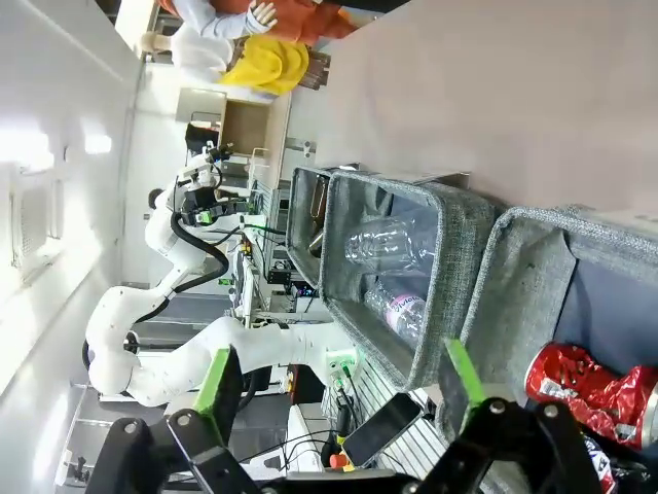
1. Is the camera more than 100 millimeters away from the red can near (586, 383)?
Yes
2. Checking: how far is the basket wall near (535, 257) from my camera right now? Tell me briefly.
The camera is 295 millimeters from the basket wall near (535, 257).
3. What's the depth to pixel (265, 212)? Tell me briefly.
Estimated at 2422 millimeters.
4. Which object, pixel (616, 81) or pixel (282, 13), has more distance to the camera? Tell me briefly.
The more distant is pixel (282, 13).
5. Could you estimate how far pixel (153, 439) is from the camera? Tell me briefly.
Approximately 94 millimeters.
